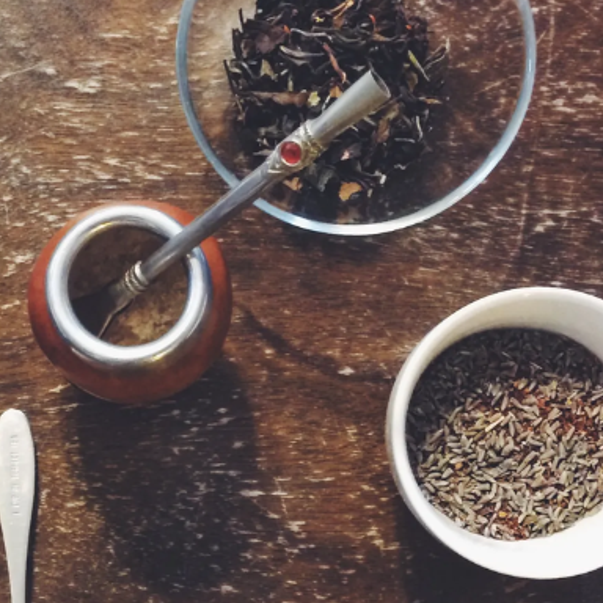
Query: As seen in the photo, which lies farther from the camera: the white mug with seeds @ (544, 437) or the metal bombilla straw?
Result: The white mug with seeds.
